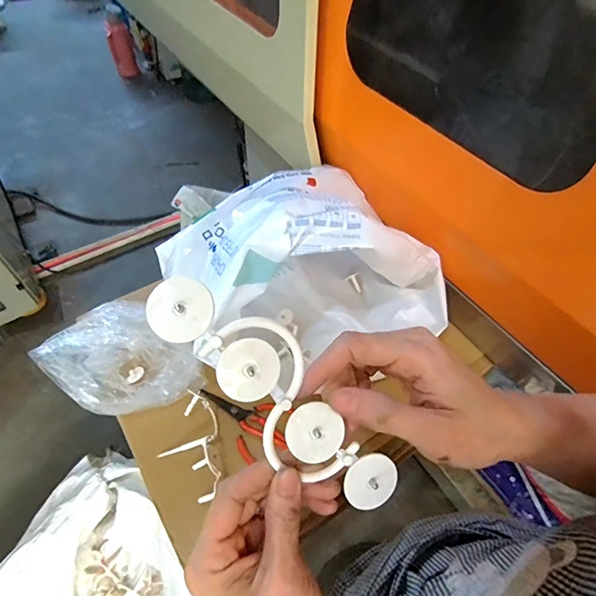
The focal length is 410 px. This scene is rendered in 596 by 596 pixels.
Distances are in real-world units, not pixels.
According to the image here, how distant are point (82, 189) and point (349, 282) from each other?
65.90 inches

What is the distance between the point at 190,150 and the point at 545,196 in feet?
5.990

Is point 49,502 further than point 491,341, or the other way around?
point 49,502

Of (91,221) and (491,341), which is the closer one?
(491,341)

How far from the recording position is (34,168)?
2.049 metres

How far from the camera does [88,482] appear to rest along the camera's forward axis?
0.965 m

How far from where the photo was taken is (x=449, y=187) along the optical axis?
1.841 ft

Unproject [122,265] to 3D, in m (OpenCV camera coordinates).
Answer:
(-0.717, -0.131, 1.680)

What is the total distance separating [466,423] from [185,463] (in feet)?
1.549

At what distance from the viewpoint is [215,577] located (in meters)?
0.212

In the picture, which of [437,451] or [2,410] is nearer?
[437,451]

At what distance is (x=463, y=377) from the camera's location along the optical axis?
22.6cm

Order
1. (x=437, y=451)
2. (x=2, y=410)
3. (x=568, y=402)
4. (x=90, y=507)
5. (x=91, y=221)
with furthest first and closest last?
(x=91, y=221), (x=2, y=410), (x=90, y=507), (x=568, y=402), (x=437, y=451)

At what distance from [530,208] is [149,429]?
0.587 metres

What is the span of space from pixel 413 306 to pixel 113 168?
72.23 inches

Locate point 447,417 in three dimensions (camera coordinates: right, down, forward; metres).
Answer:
(0.077, 0.062, 0.213)

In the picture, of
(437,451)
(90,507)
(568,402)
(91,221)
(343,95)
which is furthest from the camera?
(91,221)

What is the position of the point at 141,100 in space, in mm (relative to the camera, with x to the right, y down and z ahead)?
(-887, -1120, 2332)

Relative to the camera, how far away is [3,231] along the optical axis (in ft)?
4.464

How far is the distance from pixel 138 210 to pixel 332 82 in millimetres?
1420

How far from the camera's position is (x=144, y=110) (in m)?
2.231

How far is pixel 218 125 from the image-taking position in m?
1.988

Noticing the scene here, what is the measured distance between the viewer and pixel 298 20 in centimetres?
62.6
